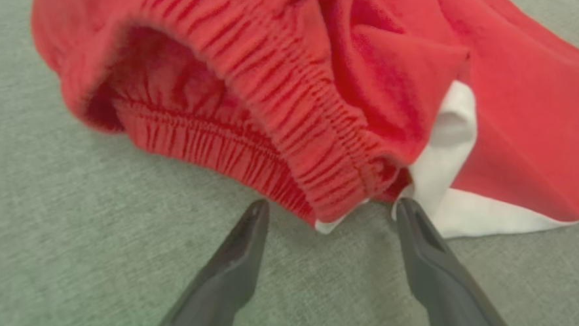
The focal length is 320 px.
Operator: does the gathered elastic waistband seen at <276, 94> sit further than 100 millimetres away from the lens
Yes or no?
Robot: No
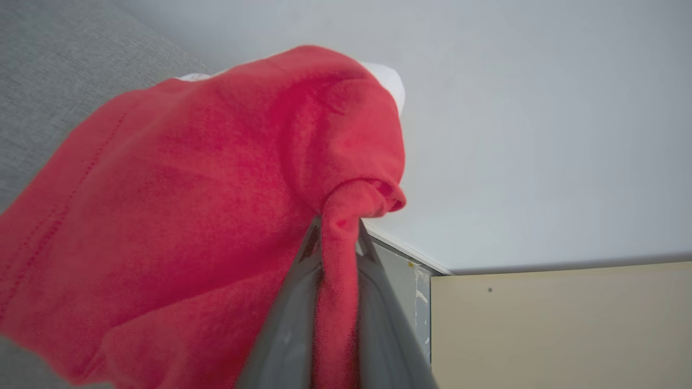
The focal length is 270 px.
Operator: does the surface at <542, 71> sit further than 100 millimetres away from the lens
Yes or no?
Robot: Yes
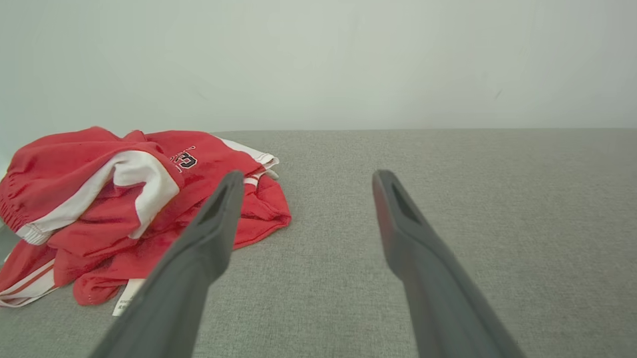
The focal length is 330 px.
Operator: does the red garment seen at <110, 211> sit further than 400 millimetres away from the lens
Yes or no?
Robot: No
